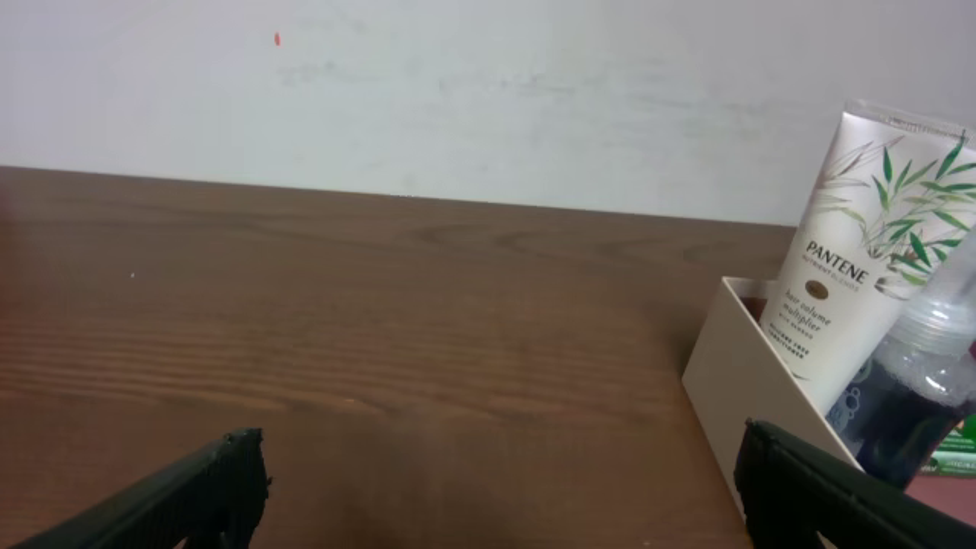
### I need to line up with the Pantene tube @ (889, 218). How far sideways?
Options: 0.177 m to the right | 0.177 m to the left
0.177 m to the right

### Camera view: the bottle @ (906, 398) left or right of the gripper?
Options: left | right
right

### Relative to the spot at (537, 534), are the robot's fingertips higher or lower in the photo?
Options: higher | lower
higher

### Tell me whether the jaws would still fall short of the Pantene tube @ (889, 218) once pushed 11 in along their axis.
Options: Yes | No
No

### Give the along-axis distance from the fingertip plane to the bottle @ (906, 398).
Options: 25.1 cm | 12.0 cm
12.0 cm

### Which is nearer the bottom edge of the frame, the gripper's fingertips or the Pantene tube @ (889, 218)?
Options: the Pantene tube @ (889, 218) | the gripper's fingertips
the gripper's fingertips

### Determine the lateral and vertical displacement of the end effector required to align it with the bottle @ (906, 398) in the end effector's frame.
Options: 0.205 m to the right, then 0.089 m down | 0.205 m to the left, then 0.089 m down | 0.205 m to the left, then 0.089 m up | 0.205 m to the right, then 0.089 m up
0.205 m to the right, then 0.089 m down

